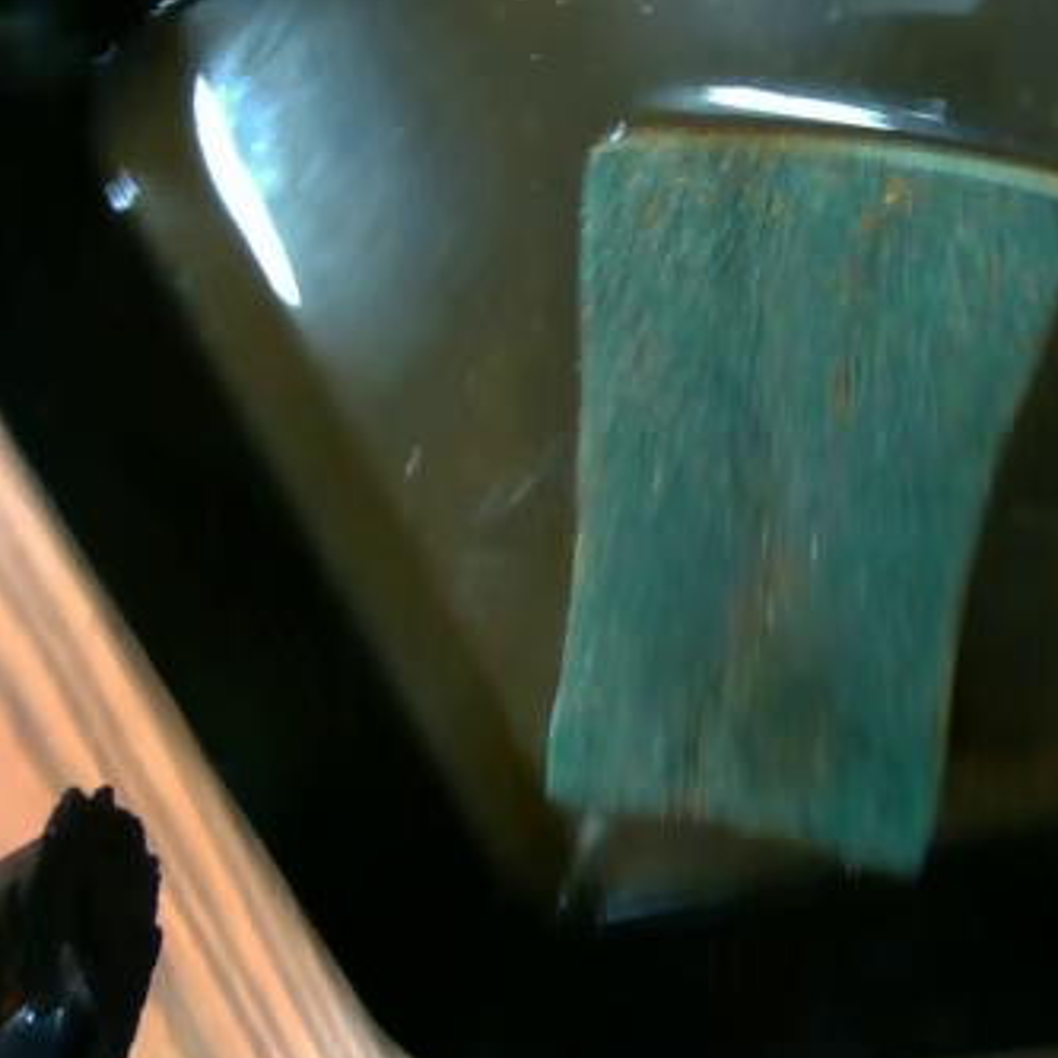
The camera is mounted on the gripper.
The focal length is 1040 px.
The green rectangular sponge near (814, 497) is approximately 5.4 cm in width.
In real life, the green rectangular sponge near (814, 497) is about 10.6 cm long.
